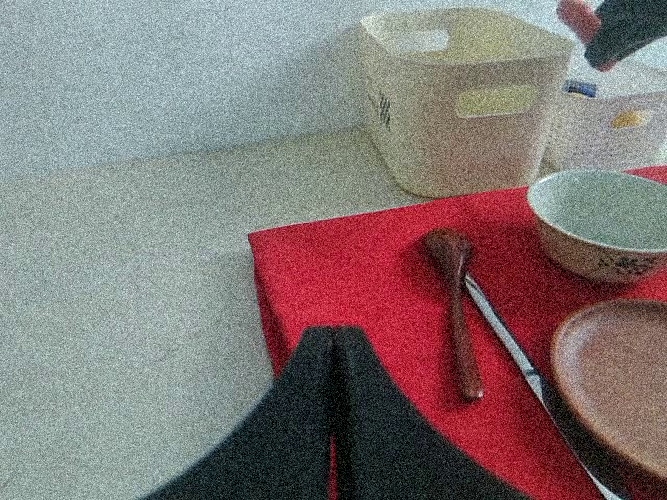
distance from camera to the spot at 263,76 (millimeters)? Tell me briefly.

Somewhere near 639 millimetres.

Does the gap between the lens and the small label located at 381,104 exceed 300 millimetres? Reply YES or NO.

YES.

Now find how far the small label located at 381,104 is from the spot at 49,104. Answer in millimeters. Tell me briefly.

They're about 376 millimetres apart.

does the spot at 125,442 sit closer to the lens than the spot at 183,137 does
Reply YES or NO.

YES.

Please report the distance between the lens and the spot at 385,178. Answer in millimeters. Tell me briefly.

Roughly 579 millimetres from the viewpoint.

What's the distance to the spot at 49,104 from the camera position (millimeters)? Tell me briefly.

Approximately 586 millimetres.

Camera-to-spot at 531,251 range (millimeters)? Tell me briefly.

About 440 millimetres from the camera.

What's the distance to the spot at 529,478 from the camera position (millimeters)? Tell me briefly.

Maybe 282 millimetres.

